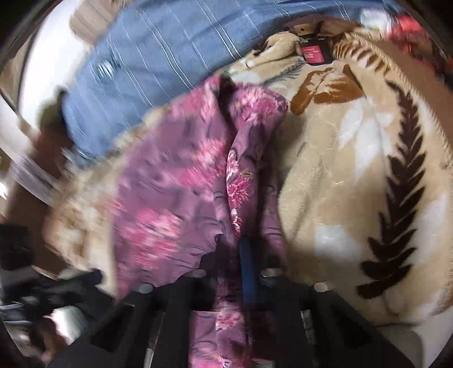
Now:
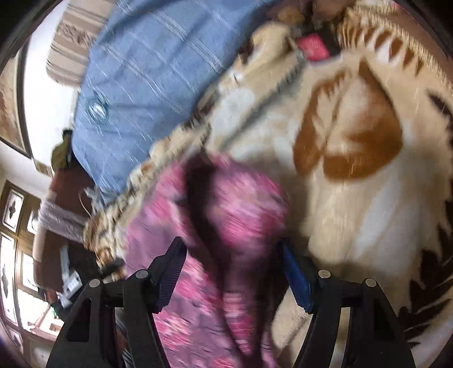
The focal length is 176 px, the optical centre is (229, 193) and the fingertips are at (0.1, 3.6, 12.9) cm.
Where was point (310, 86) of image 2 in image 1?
[306, 73]
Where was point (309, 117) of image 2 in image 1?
[304, 86]
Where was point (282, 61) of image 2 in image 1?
[287, 59]
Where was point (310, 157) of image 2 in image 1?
[303, 102]
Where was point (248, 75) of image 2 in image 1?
[257, 64]
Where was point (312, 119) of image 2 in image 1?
[306, 86]
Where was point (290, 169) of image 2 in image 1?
[288, 112]
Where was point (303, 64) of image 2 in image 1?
[303, 63]
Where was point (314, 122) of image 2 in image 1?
[307, 87]
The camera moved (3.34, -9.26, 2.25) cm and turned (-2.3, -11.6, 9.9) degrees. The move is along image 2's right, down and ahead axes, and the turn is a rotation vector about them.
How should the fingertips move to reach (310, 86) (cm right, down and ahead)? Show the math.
Match in image 1: (306, 73)
Lens distortion: too large to triangulate
Estimated depth: about 13.9 cm
Right of the camera: about 8.2 cm
Down from the camera: about -10.8 cm
From the fingertips = (right, down, depth) - fingertips = (8.2, -10.8, 13.9) - (0.1, 3.6, 12.9) = (8.1, -14.4, 1.0) cm
Between the fingers? no
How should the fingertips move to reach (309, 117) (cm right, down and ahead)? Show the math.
Match in image 1: (304, 86)
Lens distortion: too large to triangulate
Estimated depth: about 12.2 cm
Right of the camera: about 6.5 cm
Down from the camera: about -6.2 cm
From the fingertips = (right, down, depth) - fingertips = (6.5, -6.2, 12.2) - (0.1, 3.6, 12.9) = (6.4, -9.8, -0.7) cm
Between the fingers? no
